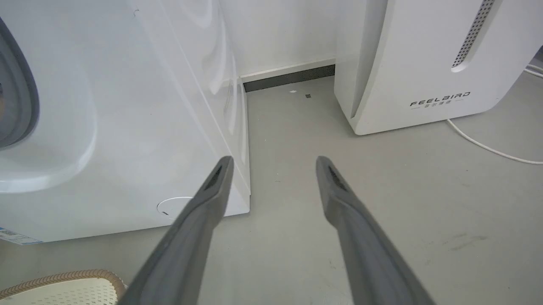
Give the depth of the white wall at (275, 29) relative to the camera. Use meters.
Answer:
Approximately 0.664 m.
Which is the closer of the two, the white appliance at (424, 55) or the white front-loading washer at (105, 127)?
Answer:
The white front-loading washer is closest.
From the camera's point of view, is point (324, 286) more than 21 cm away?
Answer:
Yes.
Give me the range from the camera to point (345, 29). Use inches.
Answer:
It's roughly 18.6 in from the lens.
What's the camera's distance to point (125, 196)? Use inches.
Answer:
Approximately 13.9 in.
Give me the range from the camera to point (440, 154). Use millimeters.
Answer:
Maybe 496 mm.
